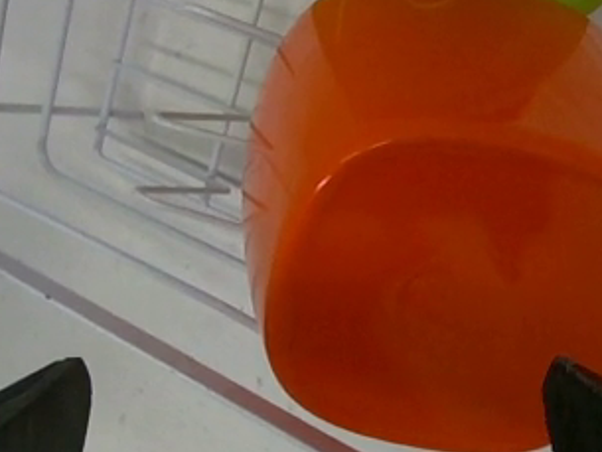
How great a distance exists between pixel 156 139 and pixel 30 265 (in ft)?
0.36

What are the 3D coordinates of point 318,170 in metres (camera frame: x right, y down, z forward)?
(0.004, -0.011, 0.157)

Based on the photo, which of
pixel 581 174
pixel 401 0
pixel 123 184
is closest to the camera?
pixel 581 174

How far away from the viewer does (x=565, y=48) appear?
181mm

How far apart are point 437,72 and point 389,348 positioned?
0.200 ft

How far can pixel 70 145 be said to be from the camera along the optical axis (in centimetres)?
38.3

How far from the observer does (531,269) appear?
0.527 ft

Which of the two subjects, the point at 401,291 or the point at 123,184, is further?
the point at 123,184

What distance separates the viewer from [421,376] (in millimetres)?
176

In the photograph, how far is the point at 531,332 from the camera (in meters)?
0.17

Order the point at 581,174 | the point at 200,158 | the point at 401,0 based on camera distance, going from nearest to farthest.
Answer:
the point at 581,174 → the point at 401,0 → the point at 200,158

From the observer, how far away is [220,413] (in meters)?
0.36

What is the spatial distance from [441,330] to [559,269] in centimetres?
2.9

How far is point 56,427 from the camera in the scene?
13.0 centimetres

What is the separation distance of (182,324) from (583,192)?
0.24 m

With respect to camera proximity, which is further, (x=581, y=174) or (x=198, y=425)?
(x=198, y=425)

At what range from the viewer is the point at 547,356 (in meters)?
0.17

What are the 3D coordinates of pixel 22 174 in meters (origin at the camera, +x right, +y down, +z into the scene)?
(-0.142, -0.026, 0.401)

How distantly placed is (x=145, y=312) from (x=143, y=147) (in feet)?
0.26

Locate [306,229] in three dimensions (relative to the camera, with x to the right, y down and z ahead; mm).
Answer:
(1, 1, 160)

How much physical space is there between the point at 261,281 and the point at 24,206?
0.26 metres

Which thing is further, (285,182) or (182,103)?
(182,103)

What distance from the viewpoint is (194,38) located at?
33.9 centimetres
